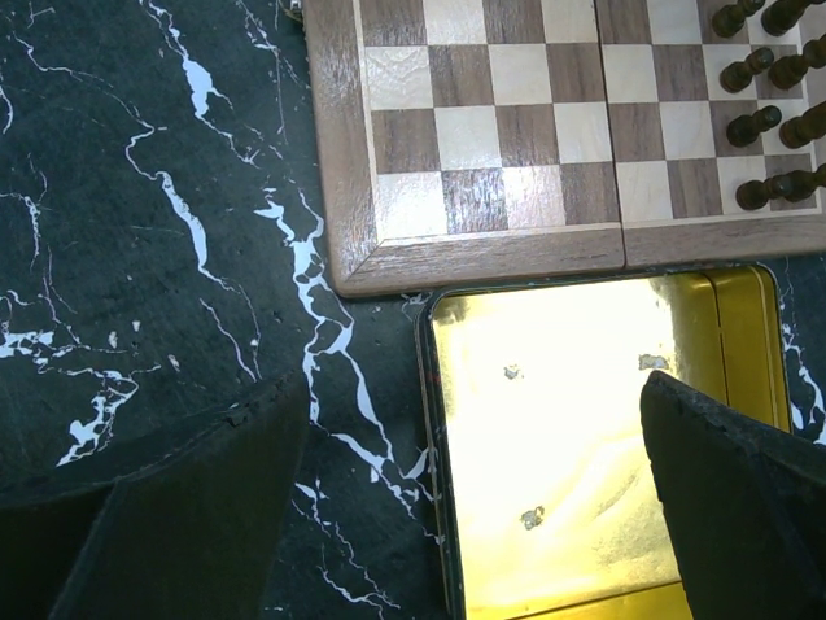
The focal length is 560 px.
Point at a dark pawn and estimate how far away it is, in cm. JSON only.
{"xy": [738, 74], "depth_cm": 29.0}
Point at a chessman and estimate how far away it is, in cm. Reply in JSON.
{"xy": [792, 186], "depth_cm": 29.7}
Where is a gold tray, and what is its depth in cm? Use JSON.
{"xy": [543, 354], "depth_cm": 29.4}
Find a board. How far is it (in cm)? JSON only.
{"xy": [521, 113], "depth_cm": 27.4}
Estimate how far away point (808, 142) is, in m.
0.298
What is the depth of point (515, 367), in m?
0.291
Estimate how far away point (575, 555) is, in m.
0.294
